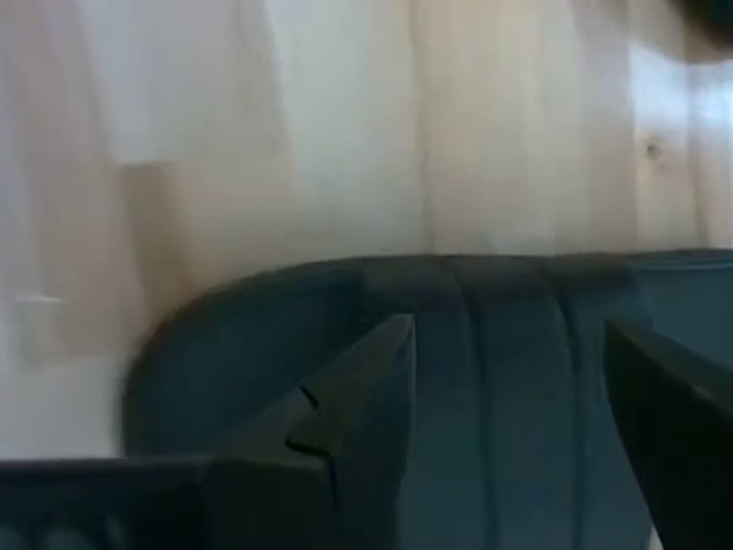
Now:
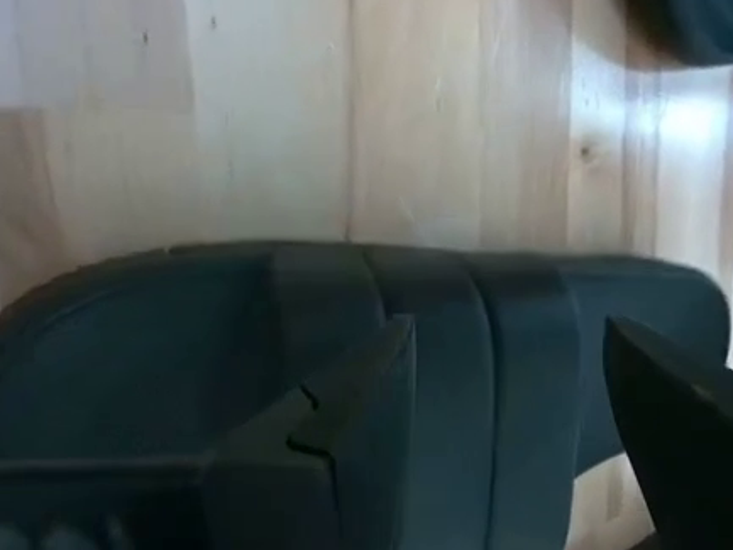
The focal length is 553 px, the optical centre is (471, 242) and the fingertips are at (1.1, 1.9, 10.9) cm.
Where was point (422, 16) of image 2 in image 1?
[481, 39]
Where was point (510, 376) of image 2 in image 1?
[588, 375]
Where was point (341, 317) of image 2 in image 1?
[431, 322]
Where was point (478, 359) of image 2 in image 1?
[557, 356]
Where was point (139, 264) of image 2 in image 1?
[259, 286]
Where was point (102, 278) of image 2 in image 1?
[230, 299]
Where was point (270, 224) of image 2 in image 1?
[362, 242]
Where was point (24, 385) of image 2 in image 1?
[176, 392]
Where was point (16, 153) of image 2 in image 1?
[155, 199]
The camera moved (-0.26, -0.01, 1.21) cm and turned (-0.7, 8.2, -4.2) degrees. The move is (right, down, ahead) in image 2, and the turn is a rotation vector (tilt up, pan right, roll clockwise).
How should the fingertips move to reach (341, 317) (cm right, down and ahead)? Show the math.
Same point in image 1: (431, 322)
Lens distortion: small
Corrected for the turn = (431, 322) rotated by (0.7, -8.2, 4.2) degrees = (345, 311)
Disparity in y = 311 - 317 = -6 px, too small to triangulate
Estimated depth ≈ 12.3 cm
Right of the camera = (x - centre x) · depth / focal length = (341 - 471) · 12.3 / 553 = -2.9 cm
Down from the camera = (y - centre y) · depth / focal length = (317 - 242) · 12.3 / 553 = 1.7 cm
Offset = (right, down, depth) - fingertips = (-2.9, 1.7, 12.3) - (1.1, 1.9, 10.9) = (-4.0, -0.2, 1.4) cm
Would the fingertips close on that exact spot? maybe
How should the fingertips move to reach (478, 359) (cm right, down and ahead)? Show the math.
Same point in image 1: (557, 356)
Lens distortion: small
Corrected for the turn = (557, 356) rotated by (0.7, -8.2, 4.2) degrees = (469, 351)
Disparity in x = 469 - 478 = -9 px, too small to triangulate
Estimated depth ≈ 13.0 cm
Right of the camera = (x - centre x) · depth / focal length = (478 - 471) · 13.0 / 553 = 0.2 cm
Down from the camera = (y - centre y) · depth / focal length = (359 - 242) · 13.0 / 553 = 2.8 cm
Offset = (right, down, depth) - fingertips = (0.2, 2.8, 13.0) - (1.1, 1.9, 10.9) = (-0.9, 0.9, 2.1) cm
Would the fingertips close on that exact spot? no
